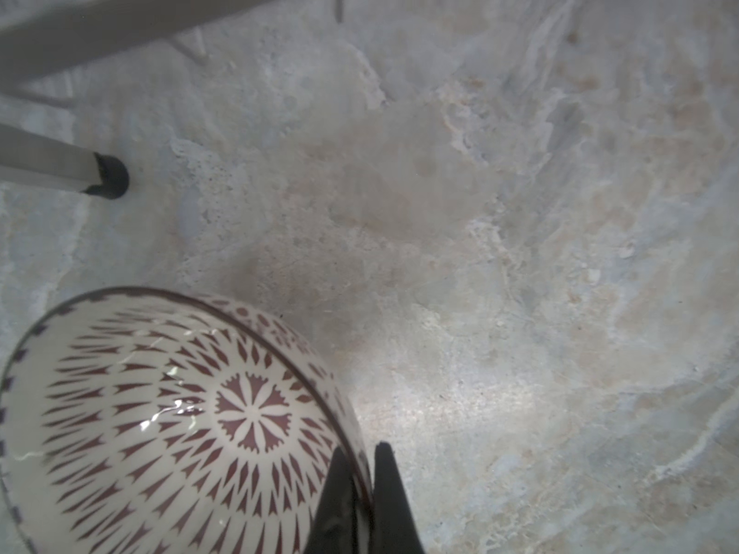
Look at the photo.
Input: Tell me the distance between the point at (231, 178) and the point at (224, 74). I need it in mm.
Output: 37
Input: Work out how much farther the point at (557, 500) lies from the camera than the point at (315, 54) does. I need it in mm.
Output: 32
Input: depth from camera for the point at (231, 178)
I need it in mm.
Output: 128
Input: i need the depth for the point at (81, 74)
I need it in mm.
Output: 121
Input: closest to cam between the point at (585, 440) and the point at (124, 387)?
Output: point at (124, 387)
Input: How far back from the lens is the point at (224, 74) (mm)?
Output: 123
